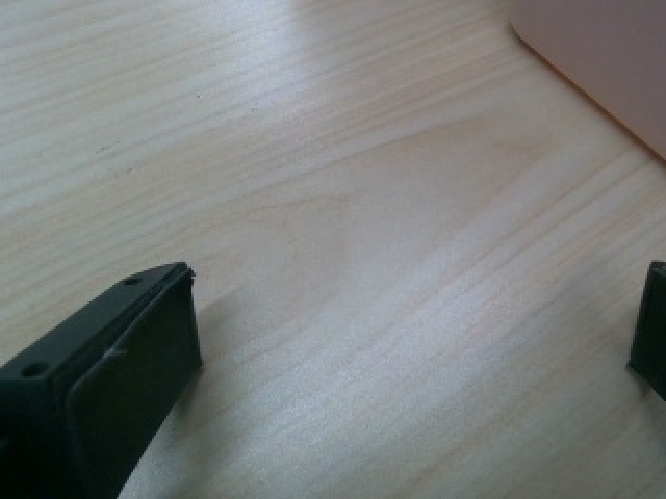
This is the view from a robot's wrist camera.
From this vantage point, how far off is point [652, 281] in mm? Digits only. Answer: 77
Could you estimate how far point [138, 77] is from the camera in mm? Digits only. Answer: 139
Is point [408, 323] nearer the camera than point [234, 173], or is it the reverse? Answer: point [408, 323]
